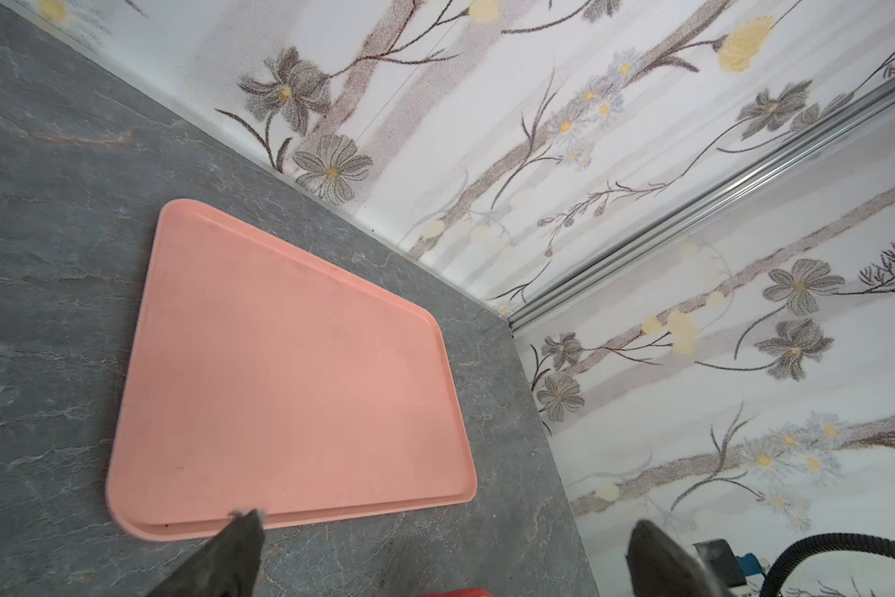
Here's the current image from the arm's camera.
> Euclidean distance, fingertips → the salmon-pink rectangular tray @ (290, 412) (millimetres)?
Approximately 272 millimetres.
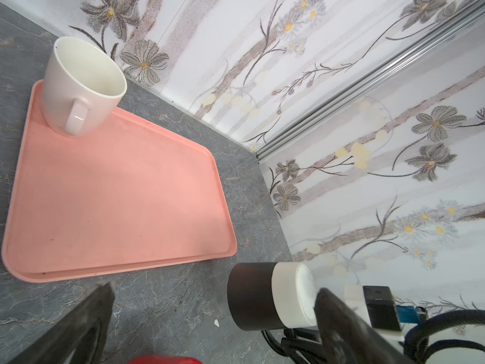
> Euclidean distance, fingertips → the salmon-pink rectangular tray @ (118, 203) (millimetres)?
Approximately 253 millimetres.
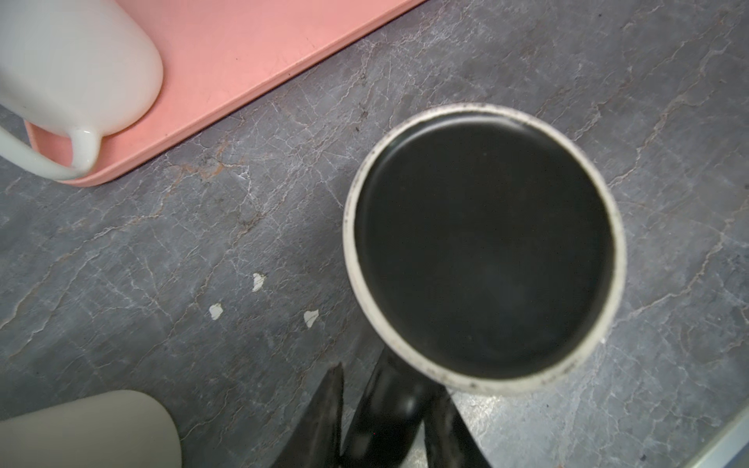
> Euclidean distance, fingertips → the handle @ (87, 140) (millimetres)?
Approximately 240 millimetres.
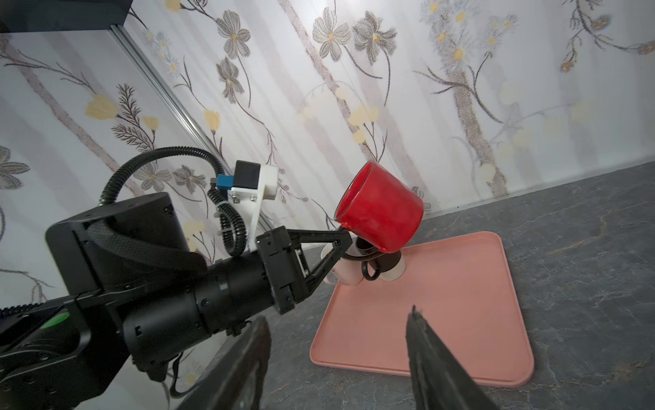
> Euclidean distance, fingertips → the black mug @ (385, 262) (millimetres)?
Approximately 429 millimetres.
